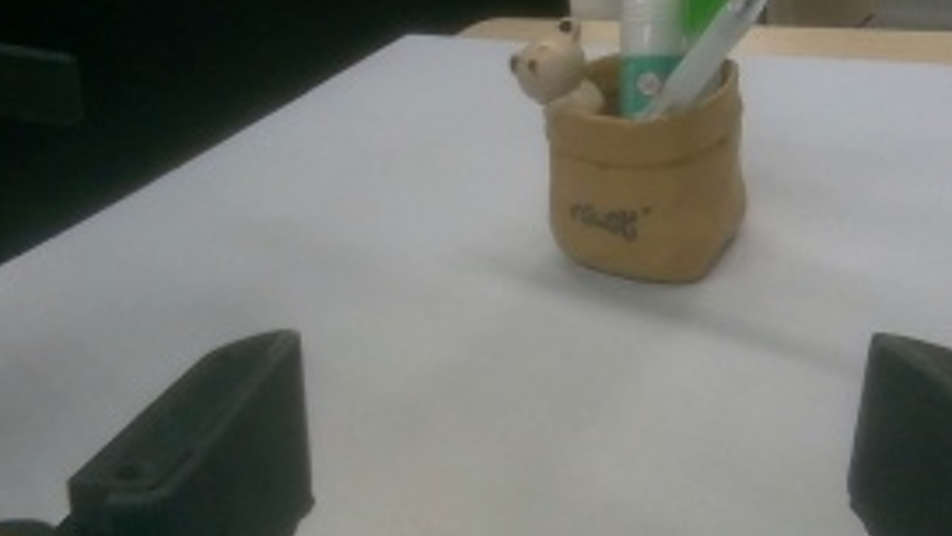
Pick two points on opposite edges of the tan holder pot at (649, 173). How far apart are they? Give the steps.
Real span ≈ 7.6 cm
Edge pixels: (552, 177), (741, 170)
Span in pixels = √((741 − 552)² + (177 − 170)²) = 189 px
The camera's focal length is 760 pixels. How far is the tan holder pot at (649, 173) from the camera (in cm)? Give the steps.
Depth = focal length × real span / span in pixels = 760 × 7.6 / 189 = 30.6 cm
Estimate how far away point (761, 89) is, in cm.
44.5
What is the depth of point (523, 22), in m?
0.710
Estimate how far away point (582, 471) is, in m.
0.257
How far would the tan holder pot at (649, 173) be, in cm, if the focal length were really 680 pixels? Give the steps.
Depth = focal length × real span / span in pixels = 680 × 7.6 / 189 = 27.3 cm
